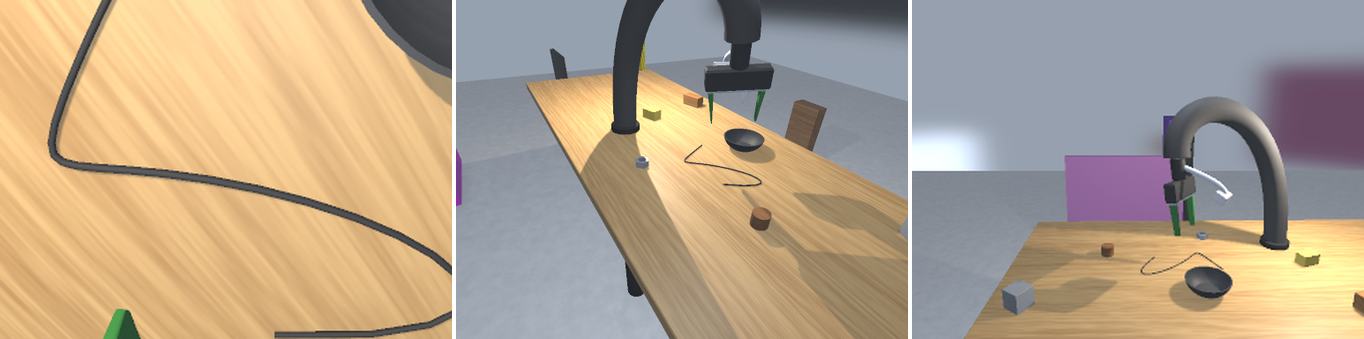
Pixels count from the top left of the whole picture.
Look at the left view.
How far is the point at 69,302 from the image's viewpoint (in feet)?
0.89

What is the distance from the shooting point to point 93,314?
0.27m

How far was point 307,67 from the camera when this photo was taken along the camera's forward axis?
21.6cm

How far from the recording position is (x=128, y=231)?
251 mm

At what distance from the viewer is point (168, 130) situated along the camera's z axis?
0.23 m

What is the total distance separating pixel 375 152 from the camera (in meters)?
0.23
